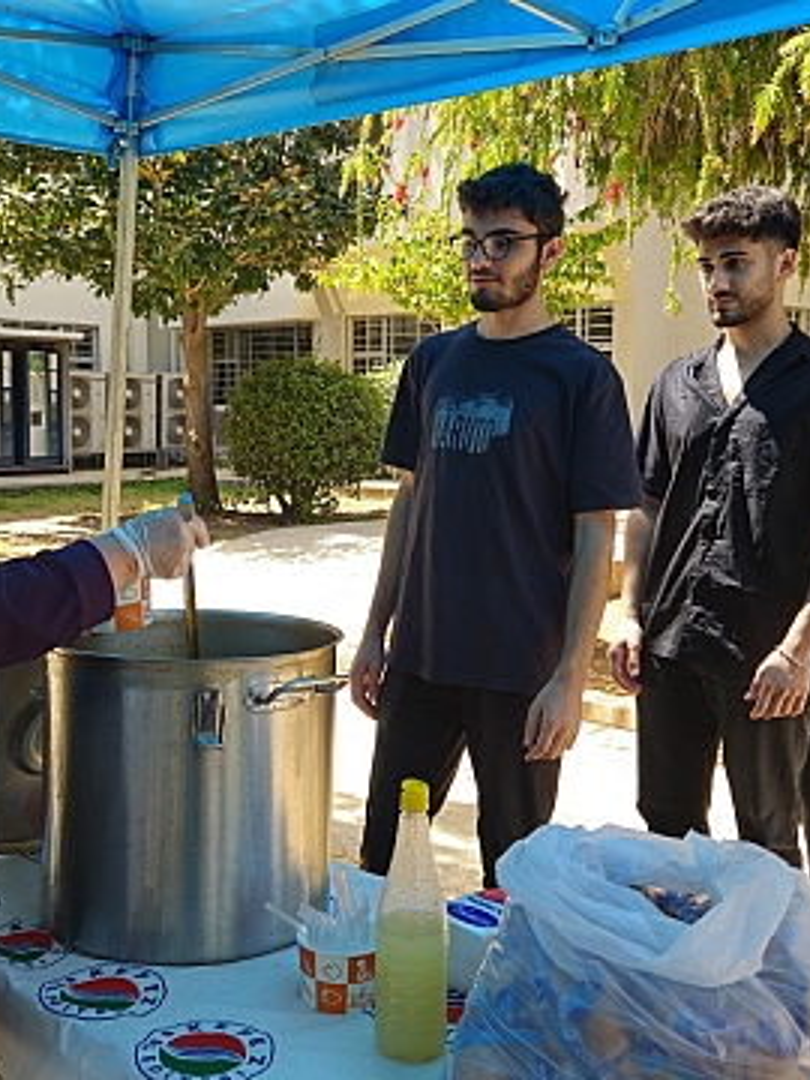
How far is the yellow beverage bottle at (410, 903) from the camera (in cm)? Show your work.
Endpoints: (412, 777), (410, 1063)
True size ≈ 35.4 cm
Apparent size = √((412 - 410)² + (1063 - 777)²) = 286 px
Focal length ≈ 1320 px
Distance = focal length · true size / apparent size = 1320 · 35.4 / 286 = 163.4 cm
